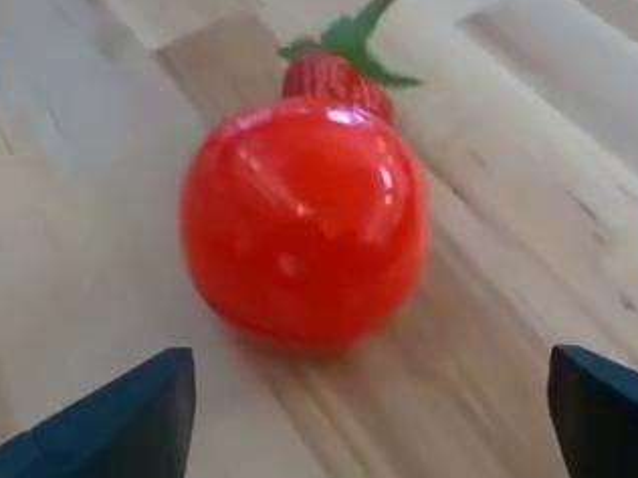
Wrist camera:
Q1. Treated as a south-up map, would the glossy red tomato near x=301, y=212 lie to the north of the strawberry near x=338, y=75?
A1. Yes.

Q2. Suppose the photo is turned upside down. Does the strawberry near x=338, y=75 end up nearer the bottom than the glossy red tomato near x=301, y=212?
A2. Yes.

